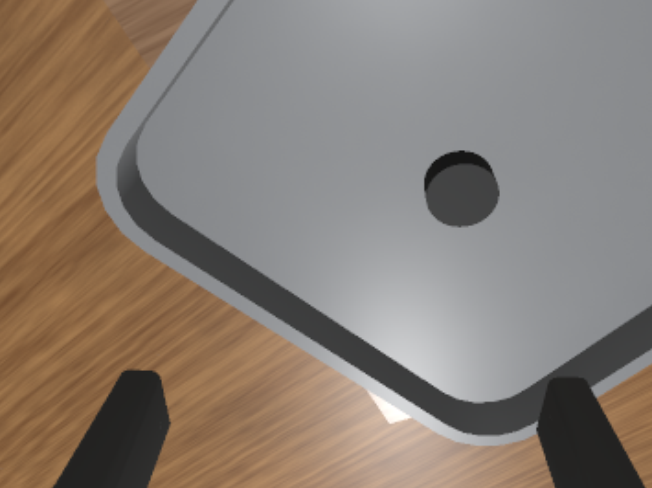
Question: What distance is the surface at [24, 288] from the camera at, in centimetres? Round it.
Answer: Approximately 29 centimetres.

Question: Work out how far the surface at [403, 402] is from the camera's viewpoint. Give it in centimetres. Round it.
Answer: Somewhere near 28 centimetres.

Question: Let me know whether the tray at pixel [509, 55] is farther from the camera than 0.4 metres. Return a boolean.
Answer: false

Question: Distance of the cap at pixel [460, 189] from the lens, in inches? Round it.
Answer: It's 9 inches away.

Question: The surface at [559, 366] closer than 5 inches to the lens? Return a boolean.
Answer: false

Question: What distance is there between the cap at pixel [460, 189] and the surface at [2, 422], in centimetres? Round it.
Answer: Somewhere around 30 centimetres.

